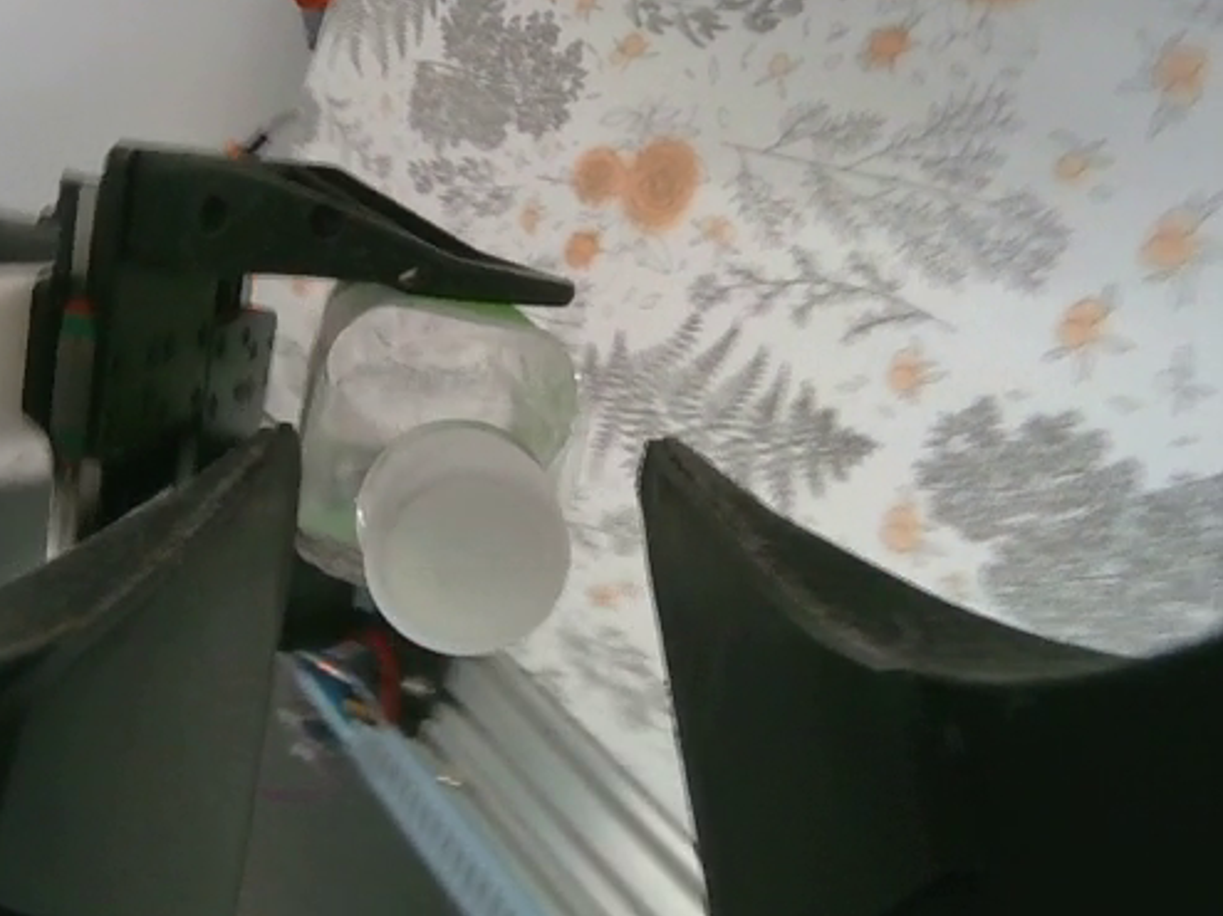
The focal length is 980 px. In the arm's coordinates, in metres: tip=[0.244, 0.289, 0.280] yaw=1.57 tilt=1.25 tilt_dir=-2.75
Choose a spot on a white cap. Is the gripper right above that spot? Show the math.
White cap: at (461, 521)
Where the gripper would land: (468, 450)
Error right in the image ≈ 0.001 m
Error up in the image ≈ -0.010 m
Image right, in the arm's axes = (cos(yaw), sin(yaw)) = (cos(1.57), sin(1.57)) = (0.001, 1.000)
Image up, in the arm's axes = (-sin(yaw), cos(yaw)) = (-1.000, 0.001)
Move = error right × image right + error up × image up = 0.001 × (0.001, 1.000) + (-0.010) × (-1.000, 0.001) = (0.010, 0.001) m
Target = tip + move = (0.244, 0.289) + (0.010, 0.001) = (0.254, 0.290) m
Distance to move = √(0.010² + 0.001²) = 0.010 m
Lined up (within 0.02 m)? 0.010 < 0.02, so yes
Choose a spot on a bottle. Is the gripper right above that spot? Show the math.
Bottle: at (439, 402)
Where the gripper would land: (468, 450)
Error right in the image ≈ -0.026 m
Error up in the image ≈ 0.011 m
Image right, in the arm's axes = (cos(yaw), sin(yaw)) = (cos(1.57), sin(1.57)) = (0.001, 1.000)
Image up, in the arm's axes = (-sin(yaw), cos(yaw)) = (-1.000, 0.001)
Move = error right × image right + error up × image up = -0.026 × (0.001, 1.000) + 0.011 × (-1.000, 0.001) = (-0.011, -0.026) m
Target = tip + move = (0.244, 0.289) + (-0.011, -0.026) = (0.233, 0.263) m
Distance to move = √((-0.011)² + (-0.026)²) = 0.028 m
Lined up (within 0.02 m)? 0.028 ≥ 0.02, so no
